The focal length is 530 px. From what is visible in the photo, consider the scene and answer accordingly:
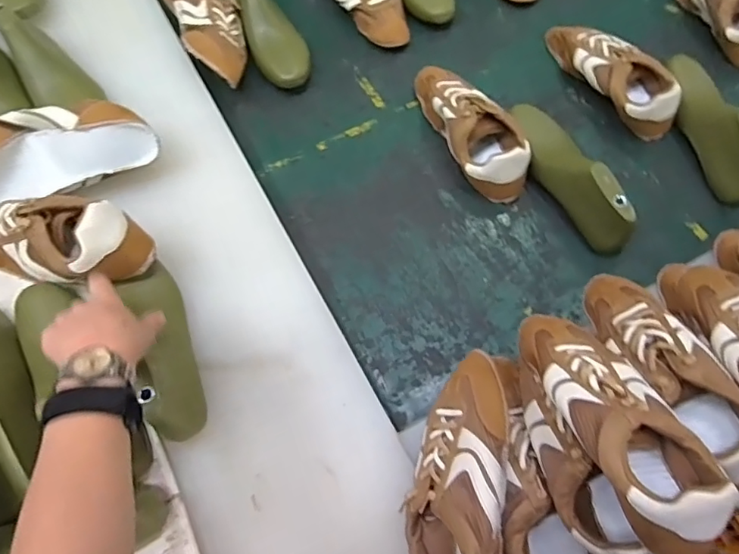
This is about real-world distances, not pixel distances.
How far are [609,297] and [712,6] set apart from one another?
1.942 feet

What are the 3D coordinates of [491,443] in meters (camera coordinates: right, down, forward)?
(0.115, 0.157, 0.491)

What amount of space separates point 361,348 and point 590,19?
2.307 ft

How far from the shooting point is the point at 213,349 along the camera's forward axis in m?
0.611

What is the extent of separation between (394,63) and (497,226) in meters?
0.324

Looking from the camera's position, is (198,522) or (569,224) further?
(569,224)

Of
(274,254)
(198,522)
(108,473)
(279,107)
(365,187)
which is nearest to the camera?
(108,473)

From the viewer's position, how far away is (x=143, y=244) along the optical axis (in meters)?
0.615

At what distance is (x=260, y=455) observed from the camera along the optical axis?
0.577 m

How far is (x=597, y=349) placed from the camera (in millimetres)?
493

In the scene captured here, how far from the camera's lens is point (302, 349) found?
0.610 meters

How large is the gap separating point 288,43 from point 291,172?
0.210 meters

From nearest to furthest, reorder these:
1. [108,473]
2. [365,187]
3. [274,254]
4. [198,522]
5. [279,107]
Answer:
[108,473] < [198,522] < [274,254] < [365,187] < [279,107]

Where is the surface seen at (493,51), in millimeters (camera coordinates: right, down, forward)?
(204, -368, 857)

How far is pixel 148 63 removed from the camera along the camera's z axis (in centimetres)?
80.3

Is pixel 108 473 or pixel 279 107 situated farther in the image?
pixel 279 107

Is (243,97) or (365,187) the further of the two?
(243,97)

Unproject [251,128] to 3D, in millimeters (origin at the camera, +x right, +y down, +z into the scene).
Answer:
(-173, -221, 809)

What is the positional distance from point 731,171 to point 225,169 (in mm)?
680

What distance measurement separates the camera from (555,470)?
0.474 m

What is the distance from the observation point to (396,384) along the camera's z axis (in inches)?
25.37

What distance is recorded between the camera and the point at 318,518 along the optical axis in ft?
1.819

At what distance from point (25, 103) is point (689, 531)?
89.0 cm
